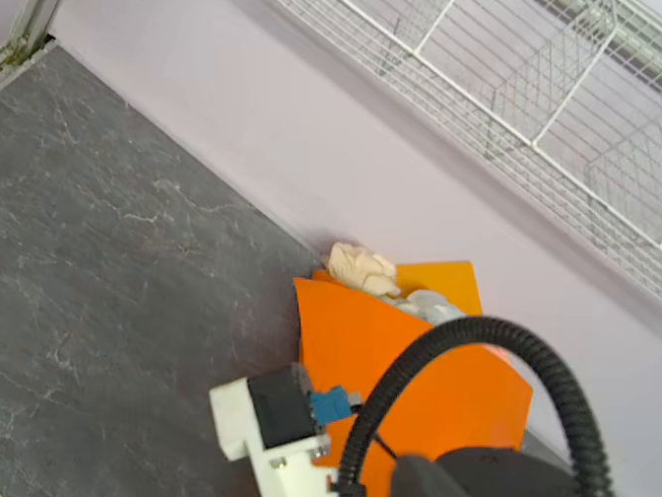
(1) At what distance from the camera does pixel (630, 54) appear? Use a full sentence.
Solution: The estimated depth of pixel (630, 54) from the camera is 66.7cm.
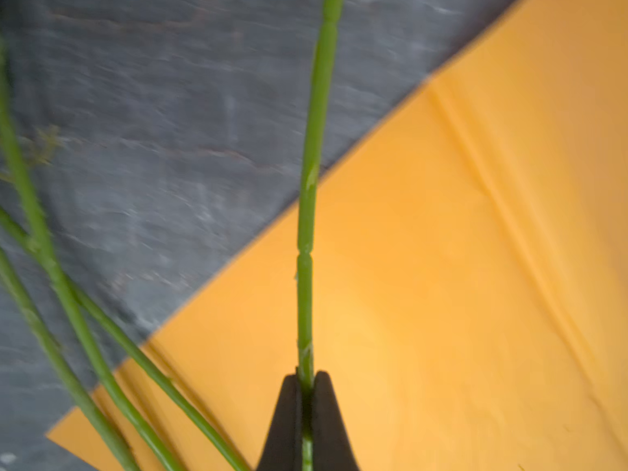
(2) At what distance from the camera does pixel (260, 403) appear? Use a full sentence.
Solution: The estimated depth of pixel (260, 403) from the camera is 17.4cm.
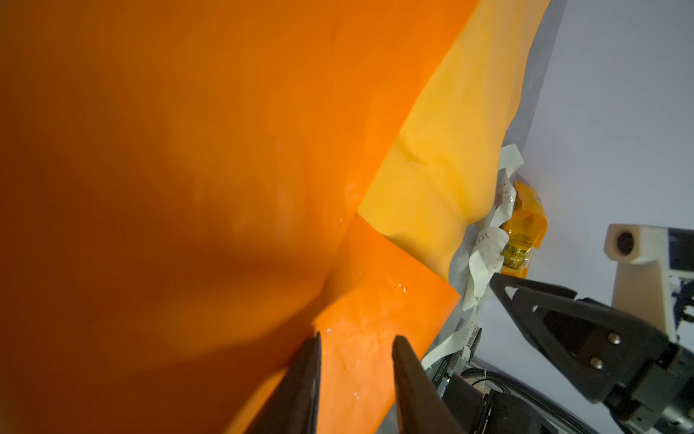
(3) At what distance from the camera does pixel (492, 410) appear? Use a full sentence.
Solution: The estimated depth of pixel (492, 410) from the camera is 35.0cm.
